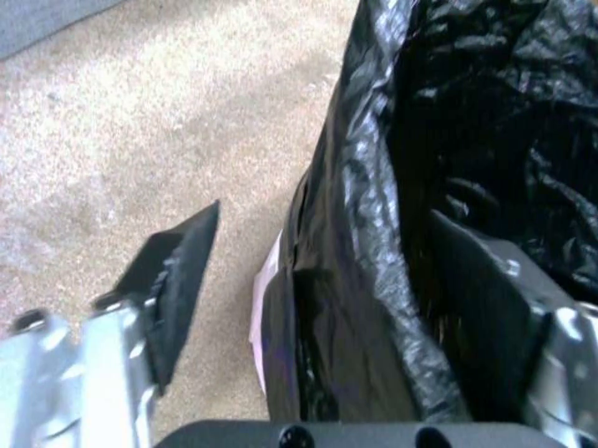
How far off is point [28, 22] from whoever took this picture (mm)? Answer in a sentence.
That's 303 mm.
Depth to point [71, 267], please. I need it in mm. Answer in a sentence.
The camera is 291 mm from point [71, 267].
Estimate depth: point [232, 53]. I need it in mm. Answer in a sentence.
It's about 429 mm away.
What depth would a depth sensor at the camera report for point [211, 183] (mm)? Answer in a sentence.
That's 367 mm.
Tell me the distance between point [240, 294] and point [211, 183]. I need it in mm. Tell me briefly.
approx 106 mm
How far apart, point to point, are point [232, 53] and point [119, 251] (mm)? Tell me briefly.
About 250 mm.
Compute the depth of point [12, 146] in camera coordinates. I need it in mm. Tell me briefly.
Roughly 299 mm.
